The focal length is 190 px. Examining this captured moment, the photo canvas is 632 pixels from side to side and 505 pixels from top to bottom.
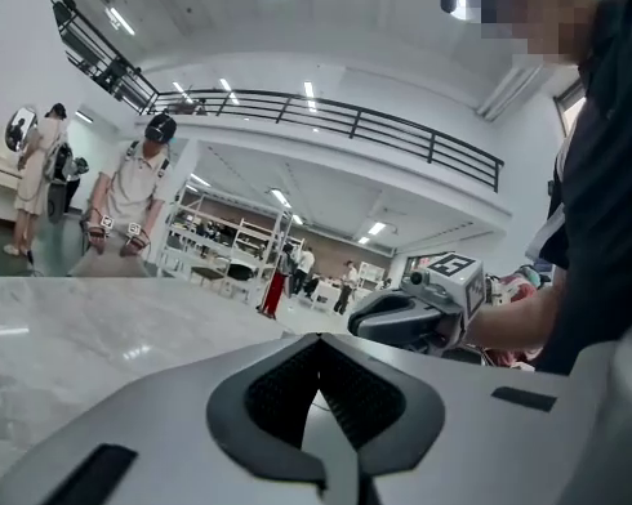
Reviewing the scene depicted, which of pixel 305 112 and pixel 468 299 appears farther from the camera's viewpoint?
pixel 305 112

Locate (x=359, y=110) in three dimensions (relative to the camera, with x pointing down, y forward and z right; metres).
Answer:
(-2.325, 2.689, 0.714)

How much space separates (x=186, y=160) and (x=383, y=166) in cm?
331.2

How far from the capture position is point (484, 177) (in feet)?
8.157

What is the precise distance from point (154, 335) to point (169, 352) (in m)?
0.081

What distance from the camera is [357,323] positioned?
212 mm

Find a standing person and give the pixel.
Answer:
(137, 196)

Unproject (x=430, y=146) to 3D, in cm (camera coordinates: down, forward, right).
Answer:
(-167.0, 258.6, 182.6)

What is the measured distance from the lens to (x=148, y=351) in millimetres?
355

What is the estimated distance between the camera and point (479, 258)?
109.98 inches

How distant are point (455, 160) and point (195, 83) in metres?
8.041

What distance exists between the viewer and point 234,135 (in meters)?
2.683

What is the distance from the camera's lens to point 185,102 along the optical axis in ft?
10.816

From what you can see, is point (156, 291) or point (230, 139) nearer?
point (156, 291)

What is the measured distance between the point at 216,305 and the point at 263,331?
0.250 meters

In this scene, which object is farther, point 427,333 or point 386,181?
point 386,181

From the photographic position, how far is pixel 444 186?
2312mm

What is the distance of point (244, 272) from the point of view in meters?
2.983
